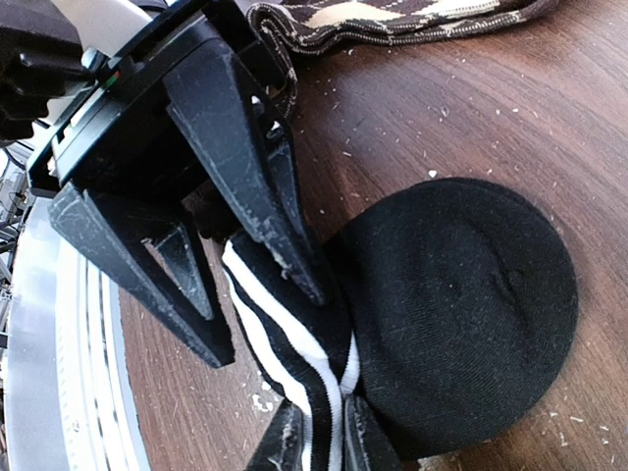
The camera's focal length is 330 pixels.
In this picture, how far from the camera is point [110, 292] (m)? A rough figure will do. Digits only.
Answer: 0.21
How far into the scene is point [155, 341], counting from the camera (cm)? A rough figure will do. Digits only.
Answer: 16
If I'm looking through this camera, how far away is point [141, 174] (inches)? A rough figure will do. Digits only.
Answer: 4
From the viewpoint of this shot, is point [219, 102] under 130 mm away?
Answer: yes
